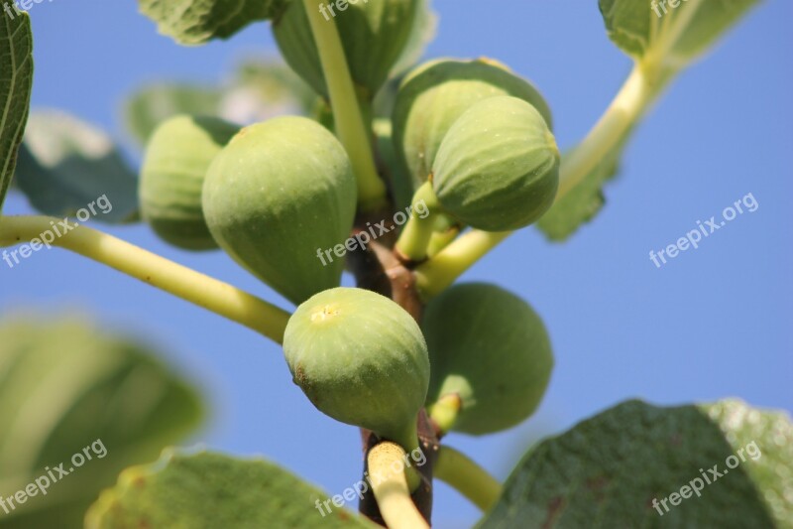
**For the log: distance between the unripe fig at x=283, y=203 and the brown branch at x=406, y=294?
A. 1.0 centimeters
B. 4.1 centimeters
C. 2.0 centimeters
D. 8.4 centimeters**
B

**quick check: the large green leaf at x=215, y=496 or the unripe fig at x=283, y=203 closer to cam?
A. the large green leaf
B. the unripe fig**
A

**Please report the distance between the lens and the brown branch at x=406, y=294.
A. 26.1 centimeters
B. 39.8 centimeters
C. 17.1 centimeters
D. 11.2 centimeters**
B

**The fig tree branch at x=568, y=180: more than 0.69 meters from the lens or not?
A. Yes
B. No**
B

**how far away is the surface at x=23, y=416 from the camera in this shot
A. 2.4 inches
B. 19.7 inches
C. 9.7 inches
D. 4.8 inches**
B

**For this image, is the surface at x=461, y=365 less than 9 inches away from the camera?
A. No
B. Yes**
A

